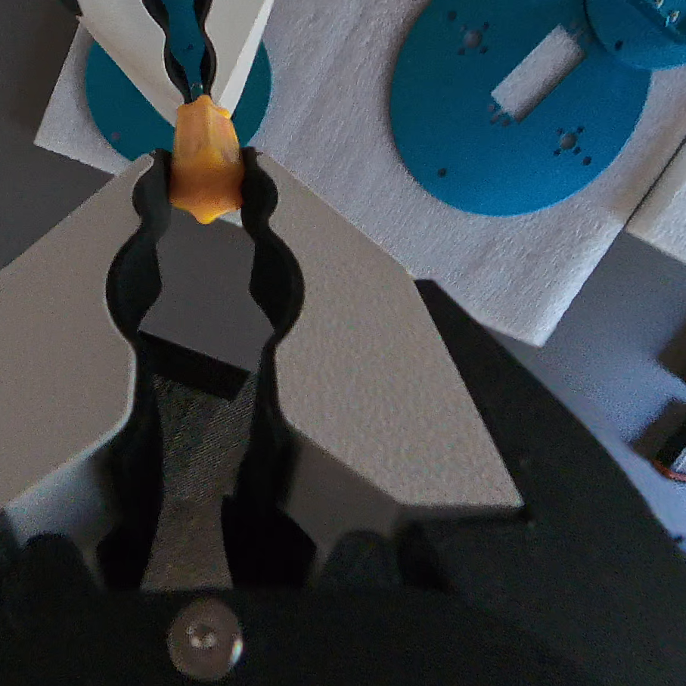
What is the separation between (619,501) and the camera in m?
0.077

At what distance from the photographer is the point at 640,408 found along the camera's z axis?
0.407 metres

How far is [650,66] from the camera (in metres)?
0.290

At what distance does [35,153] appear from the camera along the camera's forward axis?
24.0 centimetres

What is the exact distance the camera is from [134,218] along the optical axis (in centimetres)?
10.2

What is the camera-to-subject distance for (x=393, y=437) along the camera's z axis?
78 millimetres

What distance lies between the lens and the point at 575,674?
0.196 feet

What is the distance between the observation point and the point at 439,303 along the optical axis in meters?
0.097
